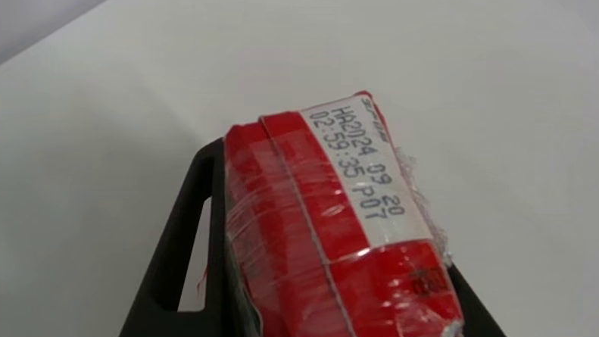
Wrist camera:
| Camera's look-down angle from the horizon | 63° |
